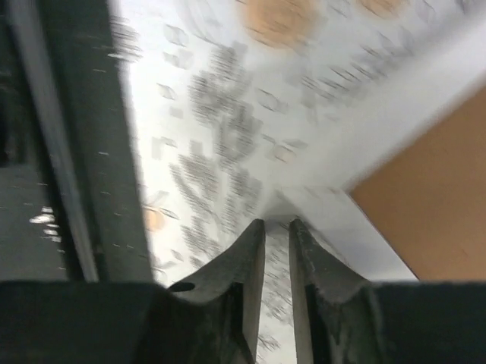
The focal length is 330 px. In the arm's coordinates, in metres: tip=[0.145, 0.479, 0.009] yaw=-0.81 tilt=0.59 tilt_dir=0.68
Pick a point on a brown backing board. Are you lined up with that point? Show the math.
Brown backing board: at (479, 202)
Where the gripper would land: (275, 222)
Offset right in the picture ≈ 0.093 m
Offset up in the picture ≈ 0.009 m
Picture right, in the arm's axes = (cos(yaw), sin(yaw)) = (cos(-0.81), sin(-0.81)) = (0.689, -0.724)
Picture up, in the arm's axes = (-sin(yaw), cos(yaw)) = (0.724, 0.689)
Move = offset right × picture right + offset up × picture up = 0.093 × (0.689, -0.724) + 0.009 × (0.724, 0.689) = (0.071, -0.061) m
New position = tip + move = (0.145, 0.479) + (0.071, -0.061) = (0.216, 0.418) m
Distance to move = √(0.071² + (-0.061)²) = 0.094 m
Lined up (within 0.02 m)? 0.094 ≥ 0.02, so no
